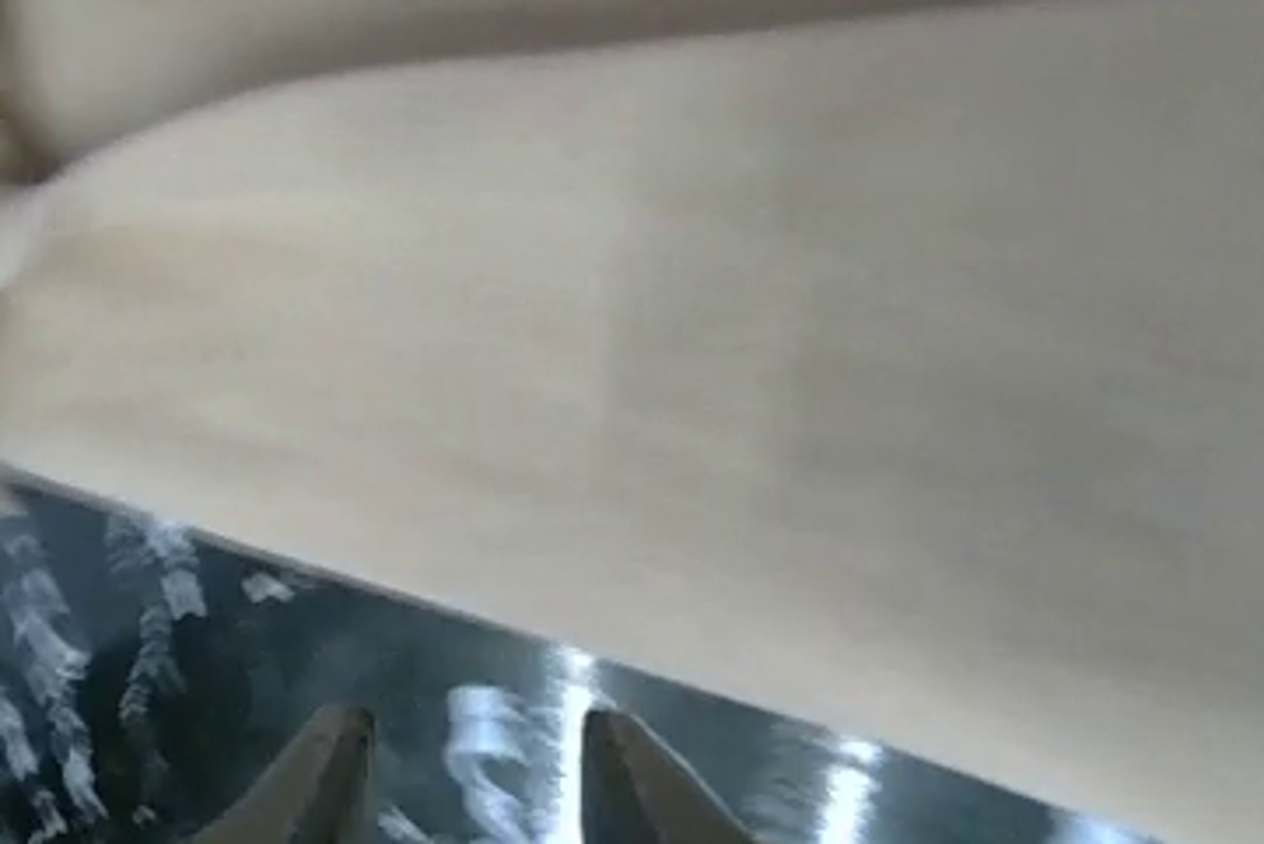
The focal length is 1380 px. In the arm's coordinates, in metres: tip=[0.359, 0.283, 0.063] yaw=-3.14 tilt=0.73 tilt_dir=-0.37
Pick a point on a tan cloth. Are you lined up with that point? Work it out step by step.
Tan cloth: pixel (1062, 397)
Spot straight below the gripper: (713, 532)
Error right in the image ≈ 0.038 m
Error up in the image ≈ 0.032 m
Image right, in the arm's axes = (cos(yaw), sin(yaw)) = (cos(-3.14), sin(-3.14)) = (-1.000, -0.002)
Image up, in the arm's axes = (-sin(yaw), cos(yaw)) = (0.002, -1.000)
Move = error right × image right + error up × image up = 0.038 × (-1.000, -0.002) + 0.032 × (0.002, -1.000) = (-0.038, -0.032) m
New position = tip + move = (0.359, 0.283) + (-0.038, -0.032) = (0.321, 0.251) m
Length of the move = √((-0.038)² + (-0.032)²) = 0.050 m
Lined up (within 0.02 m)? 0.050 ≥ 0.02, so no
